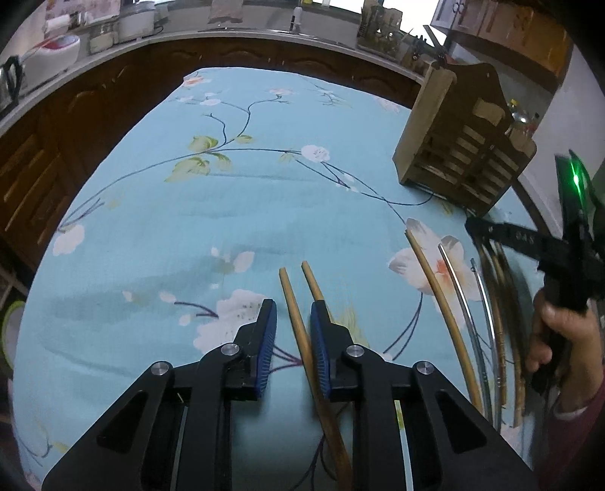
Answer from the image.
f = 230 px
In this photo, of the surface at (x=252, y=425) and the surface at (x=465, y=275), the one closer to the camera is the surface at (x=252, y=425).
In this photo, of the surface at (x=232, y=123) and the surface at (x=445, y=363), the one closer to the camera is the surface at (x=445, y=363).
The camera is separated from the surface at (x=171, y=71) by eight hundred forty-five millimetres.
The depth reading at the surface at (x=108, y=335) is ninety-four millimetres.
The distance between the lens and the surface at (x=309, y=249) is one hundred fifty-five millimetres.
